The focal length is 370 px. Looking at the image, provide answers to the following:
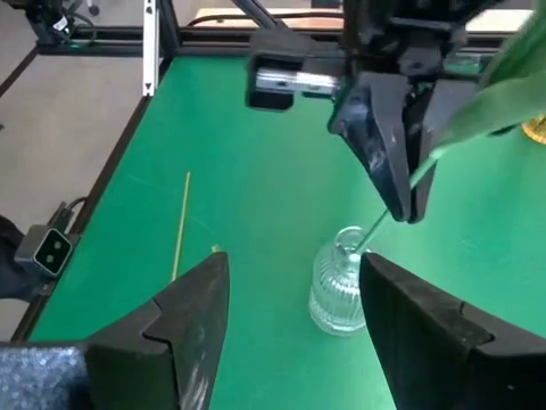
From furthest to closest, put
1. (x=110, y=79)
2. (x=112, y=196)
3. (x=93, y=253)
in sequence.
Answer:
(x=110, y=79) → (x=112, y=196) → (x=93, y=253)

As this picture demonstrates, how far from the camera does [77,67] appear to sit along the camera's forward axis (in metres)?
2.28

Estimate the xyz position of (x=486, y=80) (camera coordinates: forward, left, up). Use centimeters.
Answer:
(20.6, -11.7, 6.9)

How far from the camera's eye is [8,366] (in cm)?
3.4

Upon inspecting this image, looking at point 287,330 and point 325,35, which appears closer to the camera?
point 287,330

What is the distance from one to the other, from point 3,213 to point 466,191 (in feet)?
6.08

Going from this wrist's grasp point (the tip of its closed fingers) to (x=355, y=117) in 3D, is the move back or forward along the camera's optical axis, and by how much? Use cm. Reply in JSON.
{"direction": "forward", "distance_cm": 11.5}

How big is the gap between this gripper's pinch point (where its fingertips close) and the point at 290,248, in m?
0.32

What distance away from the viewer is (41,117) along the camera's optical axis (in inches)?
78.62

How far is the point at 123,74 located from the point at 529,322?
234.7 centimetres

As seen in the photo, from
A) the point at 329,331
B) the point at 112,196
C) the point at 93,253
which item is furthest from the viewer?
the point at 112,196

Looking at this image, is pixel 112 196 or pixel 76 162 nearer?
pixel 112 196

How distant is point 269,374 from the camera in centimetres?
34.8

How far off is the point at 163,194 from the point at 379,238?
0.28 m

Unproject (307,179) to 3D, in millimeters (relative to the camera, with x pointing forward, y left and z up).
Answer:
(489, -45, 34)

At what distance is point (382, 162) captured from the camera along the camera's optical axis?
20.9cm

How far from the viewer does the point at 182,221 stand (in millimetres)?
460

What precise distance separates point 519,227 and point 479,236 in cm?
4.9

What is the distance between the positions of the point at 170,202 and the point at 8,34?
300.6 centimetres

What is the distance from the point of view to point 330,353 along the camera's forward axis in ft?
1.17

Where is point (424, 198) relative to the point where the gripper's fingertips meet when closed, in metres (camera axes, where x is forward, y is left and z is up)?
(0.093, -0.075, 0.023)

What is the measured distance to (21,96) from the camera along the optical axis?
2.13 meters

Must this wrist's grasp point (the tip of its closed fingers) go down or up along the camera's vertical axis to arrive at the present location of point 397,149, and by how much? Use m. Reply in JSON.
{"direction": "up", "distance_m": 0.050}

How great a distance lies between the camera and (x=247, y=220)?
45.5 cm

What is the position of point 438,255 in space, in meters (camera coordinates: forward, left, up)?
(0.412, -0.183, -0.056)

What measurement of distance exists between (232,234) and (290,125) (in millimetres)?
201

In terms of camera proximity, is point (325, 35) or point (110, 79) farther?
point (110, 79)
